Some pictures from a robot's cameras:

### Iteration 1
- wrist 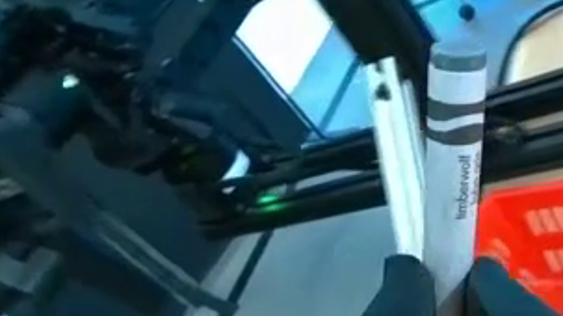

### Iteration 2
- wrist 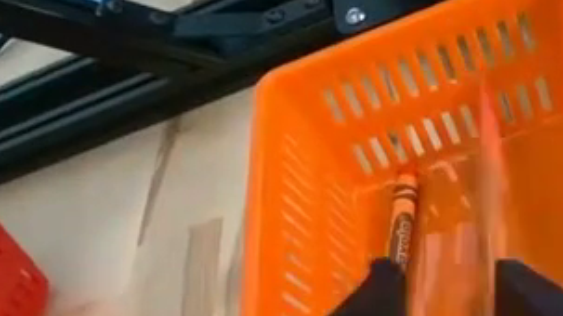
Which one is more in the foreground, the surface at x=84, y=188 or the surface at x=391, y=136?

The surface at x=391, y=136

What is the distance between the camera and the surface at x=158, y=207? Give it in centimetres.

29.5 centimeters

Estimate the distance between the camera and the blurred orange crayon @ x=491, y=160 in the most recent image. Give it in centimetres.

20.6 centimeters

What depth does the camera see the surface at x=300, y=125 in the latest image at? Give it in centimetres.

21.3 centimeters

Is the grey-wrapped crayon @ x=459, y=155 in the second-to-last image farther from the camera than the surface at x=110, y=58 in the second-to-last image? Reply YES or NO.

NO

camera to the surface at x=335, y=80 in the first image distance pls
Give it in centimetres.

272.3 centimeters

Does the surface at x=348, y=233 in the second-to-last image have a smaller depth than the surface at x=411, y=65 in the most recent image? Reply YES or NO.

NO

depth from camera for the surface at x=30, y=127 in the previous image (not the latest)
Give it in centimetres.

33.6 centimeters

